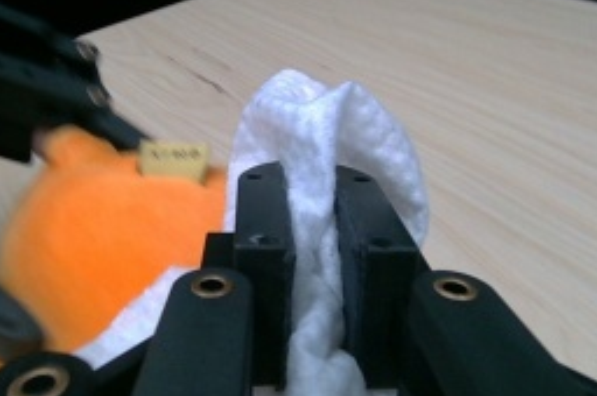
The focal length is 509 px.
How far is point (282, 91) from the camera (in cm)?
12.1
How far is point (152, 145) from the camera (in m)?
0.157
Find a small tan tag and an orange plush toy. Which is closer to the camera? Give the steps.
Small tan tag: at (176, 162), depth ≈ 14.6 cm
Orange plush toy: at (93, 238), depth ≈ 11.8 cm
Comparison: 11.8 < 14.6
Answer: orange plush toy
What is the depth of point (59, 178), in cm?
14.2
